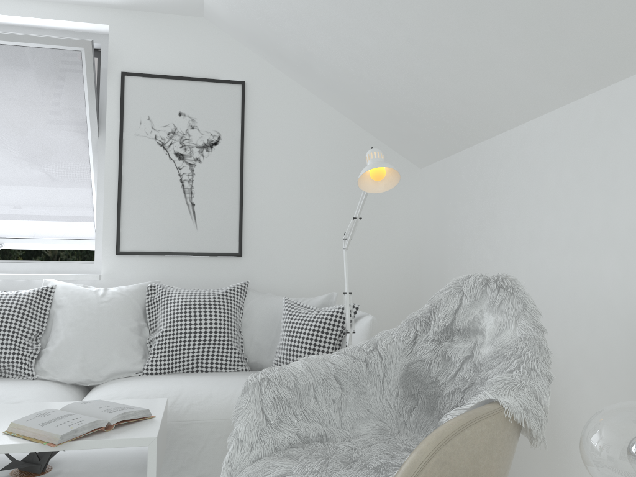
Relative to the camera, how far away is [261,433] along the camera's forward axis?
1523 mm

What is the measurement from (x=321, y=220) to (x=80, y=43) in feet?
5.58

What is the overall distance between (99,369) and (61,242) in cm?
136

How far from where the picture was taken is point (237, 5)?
295 centimetres

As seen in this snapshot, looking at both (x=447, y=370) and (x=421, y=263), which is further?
(x=421, y=263)

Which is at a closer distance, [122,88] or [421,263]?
[122,88]

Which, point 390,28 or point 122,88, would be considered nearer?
point 390,28

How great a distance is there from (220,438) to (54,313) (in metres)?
1.12

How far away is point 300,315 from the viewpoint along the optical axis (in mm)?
2613

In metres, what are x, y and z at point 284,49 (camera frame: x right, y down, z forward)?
(-0.19, -1.07, 3.12)

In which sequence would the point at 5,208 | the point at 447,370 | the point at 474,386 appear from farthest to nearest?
the point at 5,208, the point at 447,370, the point at 474,386

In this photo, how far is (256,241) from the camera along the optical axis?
3.35m

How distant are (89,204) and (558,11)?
9.54ft

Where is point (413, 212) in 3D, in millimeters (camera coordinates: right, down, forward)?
(622, -171, 3569)

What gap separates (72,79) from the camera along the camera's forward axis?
125 inches

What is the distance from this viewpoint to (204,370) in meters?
2.66

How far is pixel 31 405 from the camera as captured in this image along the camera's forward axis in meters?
1.82

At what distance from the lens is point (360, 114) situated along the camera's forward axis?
11.0 ft

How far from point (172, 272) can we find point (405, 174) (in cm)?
159

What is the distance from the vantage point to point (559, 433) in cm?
215

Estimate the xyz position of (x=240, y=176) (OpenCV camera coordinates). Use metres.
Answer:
(-0.47, -0.38, 3.34)

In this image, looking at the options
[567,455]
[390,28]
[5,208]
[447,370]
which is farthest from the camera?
[5,208]

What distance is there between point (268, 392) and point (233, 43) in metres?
2.47
